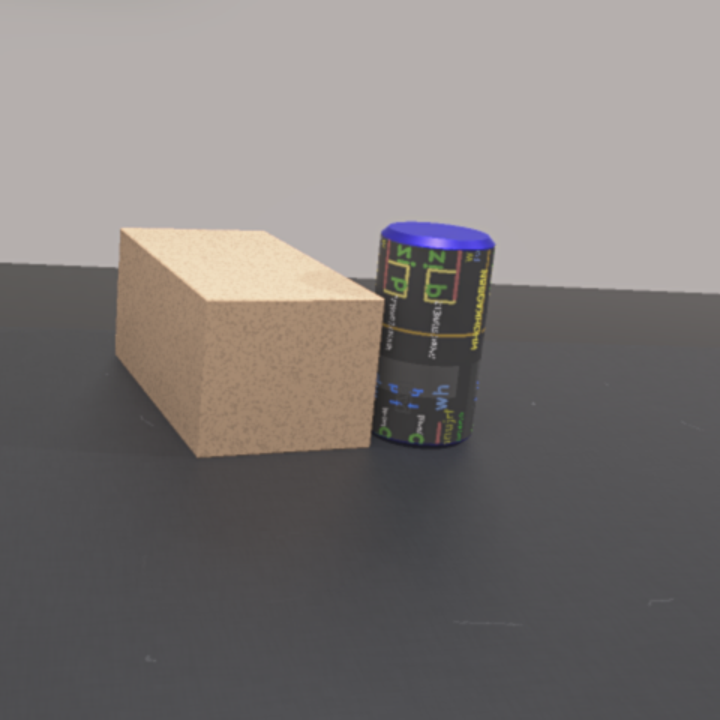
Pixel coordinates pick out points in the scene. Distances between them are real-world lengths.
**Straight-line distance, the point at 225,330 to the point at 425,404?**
12 cm.

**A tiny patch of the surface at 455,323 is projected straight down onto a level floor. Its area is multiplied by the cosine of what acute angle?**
90°.

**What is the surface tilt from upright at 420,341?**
0°.

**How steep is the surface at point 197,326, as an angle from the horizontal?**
90°.

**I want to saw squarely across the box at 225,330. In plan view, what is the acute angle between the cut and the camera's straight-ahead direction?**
66°.

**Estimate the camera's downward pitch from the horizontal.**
15°.

